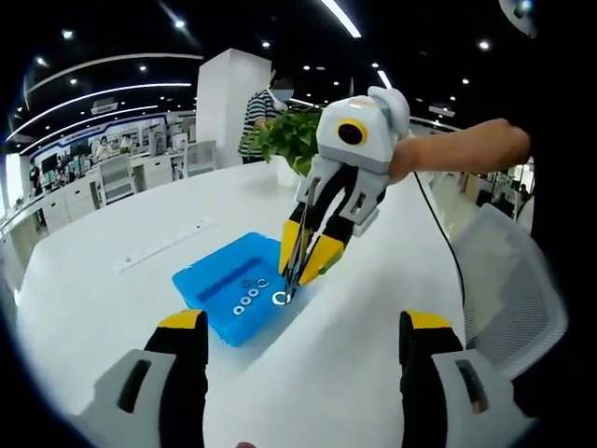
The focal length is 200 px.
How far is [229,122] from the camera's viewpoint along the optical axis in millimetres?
2748

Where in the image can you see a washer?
[278, 299]

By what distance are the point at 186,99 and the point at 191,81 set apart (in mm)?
675

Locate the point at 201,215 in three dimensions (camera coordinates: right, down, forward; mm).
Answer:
(-291, -27, 511)

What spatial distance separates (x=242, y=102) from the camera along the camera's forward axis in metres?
2.79

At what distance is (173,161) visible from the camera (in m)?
2.11

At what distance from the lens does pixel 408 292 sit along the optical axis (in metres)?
0.29

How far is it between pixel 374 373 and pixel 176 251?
1.332ft

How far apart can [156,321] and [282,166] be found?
0.69 m

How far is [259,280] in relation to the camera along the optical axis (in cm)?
29.8

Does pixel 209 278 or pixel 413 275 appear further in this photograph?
pixel 413 275

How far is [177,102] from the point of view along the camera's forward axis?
12.379 feet

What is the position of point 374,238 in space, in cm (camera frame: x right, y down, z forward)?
(17.1, 3.3, 44.9)

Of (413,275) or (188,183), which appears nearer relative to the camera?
(413,275)

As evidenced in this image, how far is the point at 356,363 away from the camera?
0.18m

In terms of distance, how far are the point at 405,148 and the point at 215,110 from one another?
135.86 inches

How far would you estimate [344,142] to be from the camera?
0.17 metres

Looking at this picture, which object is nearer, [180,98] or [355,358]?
[355,358]
